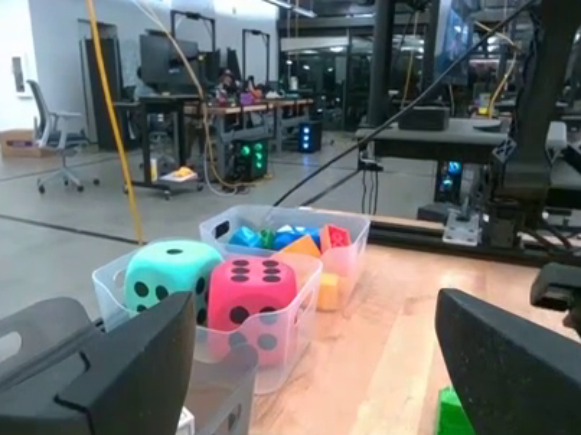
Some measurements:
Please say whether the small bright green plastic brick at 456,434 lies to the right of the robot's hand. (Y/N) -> Y
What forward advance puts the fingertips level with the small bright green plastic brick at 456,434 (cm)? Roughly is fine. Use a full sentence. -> The remaining forward travel before the fingers are even with the small bright green plastic brick at 456,434 is 18 centimetres.
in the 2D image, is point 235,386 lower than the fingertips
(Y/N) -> Y.
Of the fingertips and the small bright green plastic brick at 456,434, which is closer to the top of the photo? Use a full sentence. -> The fingertips are closer to the top edge than the small bright green plastic brick at 456,434.
